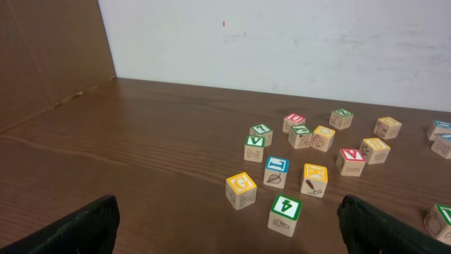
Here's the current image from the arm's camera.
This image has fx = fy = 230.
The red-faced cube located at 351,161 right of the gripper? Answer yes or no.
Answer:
yes
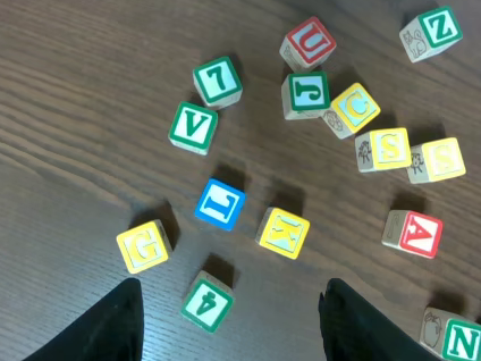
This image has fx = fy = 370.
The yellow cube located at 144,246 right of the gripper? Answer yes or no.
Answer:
no
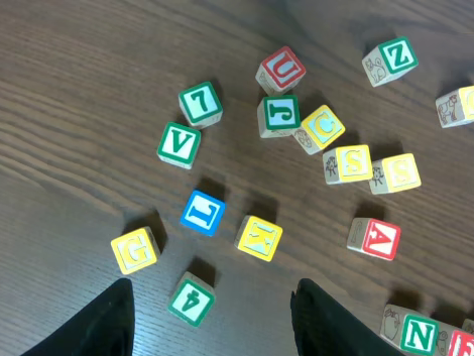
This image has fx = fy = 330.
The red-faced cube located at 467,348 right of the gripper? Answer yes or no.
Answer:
yes
